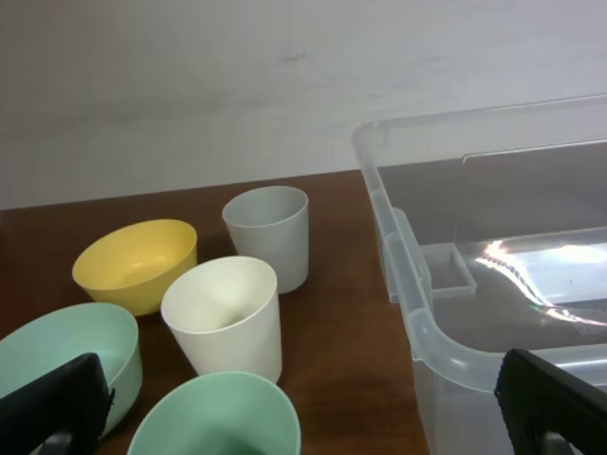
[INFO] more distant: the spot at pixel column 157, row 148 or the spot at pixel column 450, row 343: The spot at pixel column 157, row 148.
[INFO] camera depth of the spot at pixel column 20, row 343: 13 inches.
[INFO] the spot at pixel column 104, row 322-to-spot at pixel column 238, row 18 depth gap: 8 inches.
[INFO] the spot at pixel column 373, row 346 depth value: 13 inches.
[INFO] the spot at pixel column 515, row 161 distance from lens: 14 inches.
